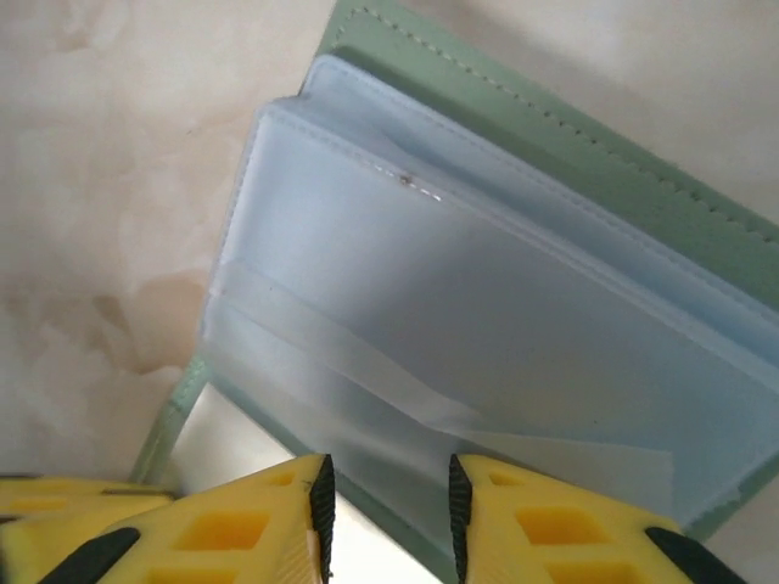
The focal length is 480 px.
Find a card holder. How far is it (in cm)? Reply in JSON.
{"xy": [420, 301], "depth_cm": 8.5}
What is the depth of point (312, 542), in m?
0.072
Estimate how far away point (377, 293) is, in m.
0.087
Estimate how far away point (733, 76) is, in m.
0.079
